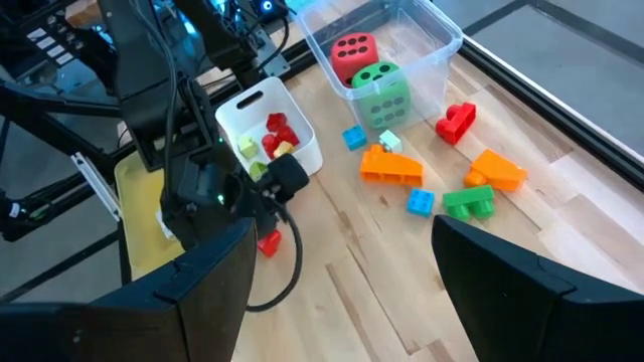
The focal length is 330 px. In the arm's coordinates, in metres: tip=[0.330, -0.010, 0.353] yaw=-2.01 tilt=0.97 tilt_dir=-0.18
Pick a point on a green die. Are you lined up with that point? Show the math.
Green die: at (385, 107)
Where the gripper would land, going straight down: (430, 344)
Offset right in the picture ≈ -0.007 m
Offset up in the picture ≈ 0.317 m
Picture right, in the arm's axes = (cos(yaw), sin(yaw)) = (cos(-2.01), sin(-2.01)) = (-0.425, -0.905)
Picture up, in the arm's axes = (-sin(yaw), cos(yaw)) = (0.905, -0.425)
Move = offset right × picture right + offset up × picture up = -0.007 × (-0.425, -0.905) + 0.317 × (0.905, -0.425) = (0.290, -0.128) m
Goal = tip + move = (0.330, -0.010) + (0.290, -0.128) = (0.620, -0.138) m
Length of the move = √(0.290² + (-0.128)²) = 0.317 m
Lined up (within 0.02 m)? 0.317 ≥ 0.02, so no
